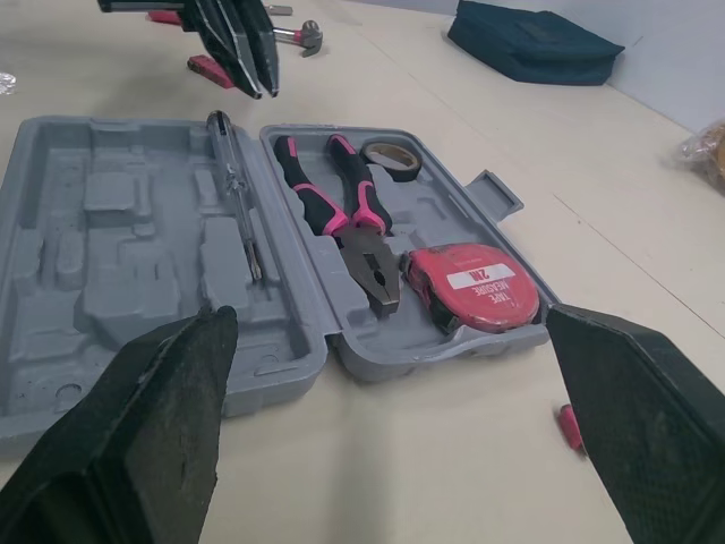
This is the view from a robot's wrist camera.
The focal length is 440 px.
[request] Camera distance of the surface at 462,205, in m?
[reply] 0.283 m.
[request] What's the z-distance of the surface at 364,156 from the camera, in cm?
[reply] 31.2 cm.
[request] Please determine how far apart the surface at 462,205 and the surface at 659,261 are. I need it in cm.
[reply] 17.1 cm.
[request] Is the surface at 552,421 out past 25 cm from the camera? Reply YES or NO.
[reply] NO.
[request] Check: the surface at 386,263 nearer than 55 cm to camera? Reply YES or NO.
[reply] YES.
